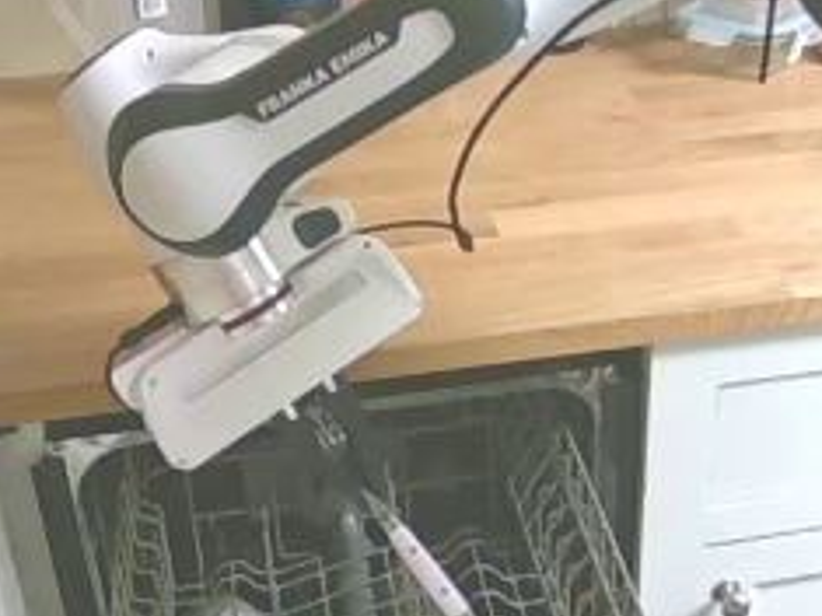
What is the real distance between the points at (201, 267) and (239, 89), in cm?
17.6
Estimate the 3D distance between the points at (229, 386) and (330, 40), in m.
0.286
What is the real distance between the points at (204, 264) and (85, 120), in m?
0.114
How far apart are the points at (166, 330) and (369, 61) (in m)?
0.281
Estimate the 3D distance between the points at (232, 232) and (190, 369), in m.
0.169
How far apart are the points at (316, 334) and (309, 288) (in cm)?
3.1
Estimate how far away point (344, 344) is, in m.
0.926
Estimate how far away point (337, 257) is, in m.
0.911
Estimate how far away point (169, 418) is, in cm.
88.6
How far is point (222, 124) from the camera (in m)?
0.730
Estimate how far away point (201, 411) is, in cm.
89.4
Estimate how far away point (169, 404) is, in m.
0.886
